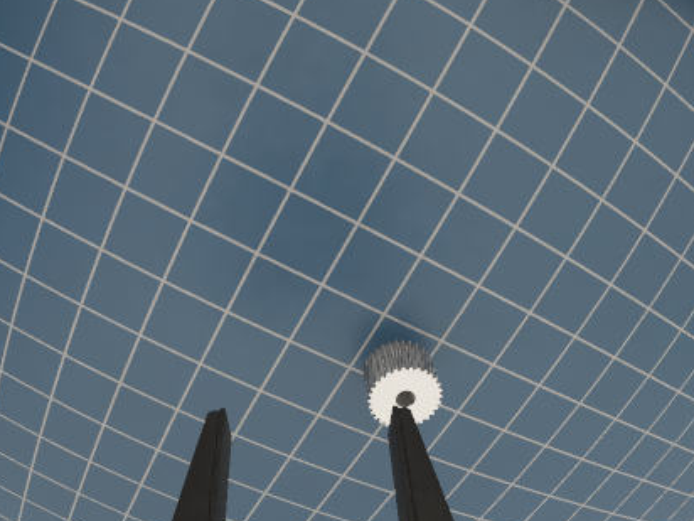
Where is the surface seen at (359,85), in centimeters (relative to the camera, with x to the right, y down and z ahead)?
(0.4, -5.0, 15.1)

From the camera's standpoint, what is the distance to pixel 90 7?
136 mm

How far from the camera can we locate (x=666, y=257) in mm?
178

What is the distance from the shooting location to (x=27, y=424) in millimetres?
187

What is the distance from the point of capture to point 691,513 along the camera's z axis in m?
0.236

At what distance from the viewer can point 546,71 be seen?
152 mm

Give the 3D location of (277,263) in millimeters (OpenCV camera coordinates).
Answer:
(-22, 1, 168)

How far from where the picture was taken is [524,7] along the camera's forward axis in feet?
0.474

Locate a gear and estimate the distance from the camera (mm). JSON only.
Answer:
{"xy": [401, 375], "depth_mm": 166}

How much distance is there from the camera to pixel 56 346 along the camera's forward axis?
17.5cm

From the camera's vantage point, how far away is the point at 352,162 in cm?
15.9
